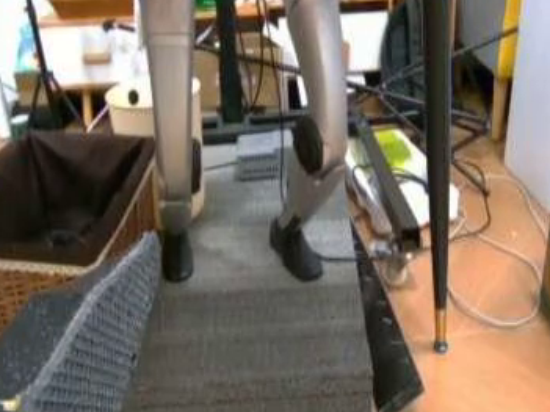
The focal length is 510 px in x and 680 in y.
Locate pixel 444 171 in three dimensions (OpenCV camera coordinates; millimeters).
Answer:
(345, -53, 1002)

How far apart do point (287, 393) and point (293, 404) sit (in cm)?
2.3

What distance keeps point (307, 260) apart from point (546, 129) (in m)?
0.928

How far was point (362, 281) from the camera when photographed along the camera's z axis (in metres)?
1.254

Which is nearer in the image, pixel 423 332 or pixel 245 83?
pixel 423 332

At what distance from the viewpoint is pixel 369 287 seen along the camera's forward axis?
1.229 m

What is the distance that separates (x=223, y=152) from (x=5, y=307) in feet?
3.199

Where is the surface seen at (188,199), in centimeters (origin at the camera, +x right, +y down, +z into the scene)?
(-17.7, -0.9, 108.0)

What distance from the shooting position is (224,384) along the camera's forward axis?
1000mm

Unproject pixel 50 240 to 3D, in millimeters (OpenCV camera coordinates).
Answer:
(-579, 69, 1368)

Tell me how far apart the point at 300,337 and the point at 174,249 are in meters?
0.366

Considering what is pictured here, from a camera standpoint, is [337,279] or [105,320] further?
[337,279]

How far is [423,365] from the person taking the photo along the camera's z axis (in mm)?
1141

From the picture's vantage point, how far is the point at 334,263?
1.276 m

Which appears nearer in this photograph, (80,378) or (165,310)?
(80,378)

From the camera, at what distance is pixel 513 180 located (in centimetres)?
179.7

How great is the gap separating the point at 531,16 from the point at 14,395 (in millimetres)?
1883

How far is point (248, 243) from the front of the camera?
1.385 meters

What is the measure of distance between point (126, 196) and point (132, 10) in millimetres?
1313

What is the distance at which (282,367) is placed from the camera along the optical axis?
1016mm

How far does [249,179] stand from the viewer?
1690 millimetres

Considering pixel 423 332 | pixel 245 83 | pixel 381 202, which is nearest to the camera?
pixel 423 332

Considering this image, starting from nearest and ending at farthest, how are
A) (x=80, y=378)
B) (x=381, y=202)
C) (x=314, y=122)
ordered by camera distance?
(x=80, y=378), (x=314, y=122), (x=381, y=202)
